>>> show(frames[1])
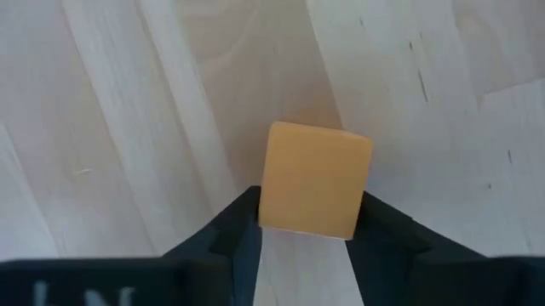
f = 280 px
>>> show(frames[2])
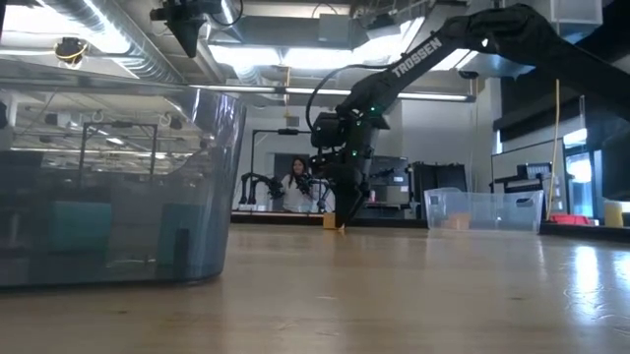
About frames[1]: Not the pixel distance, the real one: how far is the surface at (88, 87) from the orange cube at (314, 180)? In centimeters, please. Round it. Approx. 8 centimetres.
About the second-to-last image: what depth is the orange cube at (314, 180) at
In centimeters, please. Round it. Approx. 8 centimetres.
